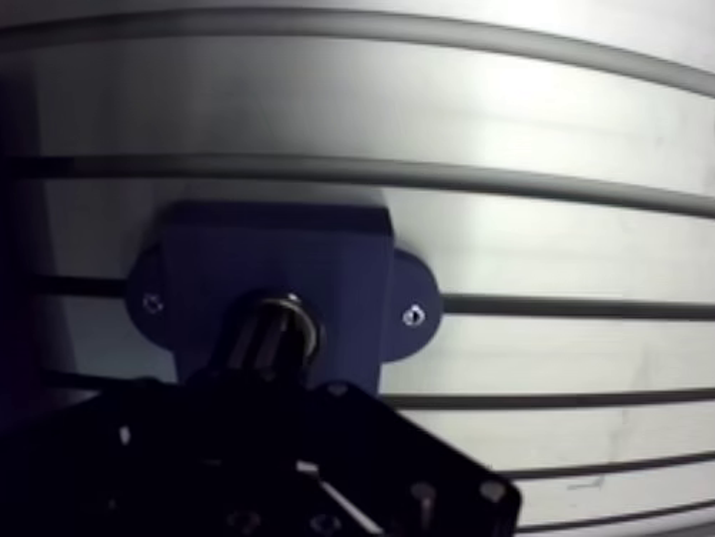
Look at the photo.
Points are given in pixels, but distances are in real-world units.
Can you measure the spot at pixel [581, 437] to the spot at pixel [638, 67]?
I'd say 6.9 in.
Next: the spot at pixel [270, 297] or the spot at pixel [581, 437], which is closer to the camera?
Closer: the spot at pixel [270, 297]
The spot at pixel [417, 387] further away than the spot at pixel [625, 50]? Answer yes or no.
yes
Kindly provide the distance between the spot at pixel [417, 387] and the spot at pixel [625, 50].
About 6.2 in.
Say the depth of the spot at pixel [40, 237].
It's 7.5 in away.
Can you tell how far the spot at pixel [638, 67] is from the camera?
That's 6.7 in.
